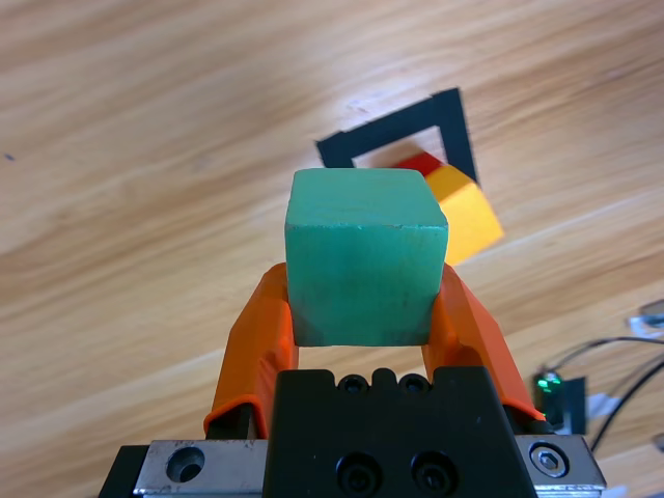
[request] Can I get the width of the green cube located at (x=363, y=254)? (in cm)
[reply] around 4.0 cm
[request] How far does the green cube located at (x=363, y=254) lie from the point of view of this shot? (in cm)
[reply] around 10.2 cm
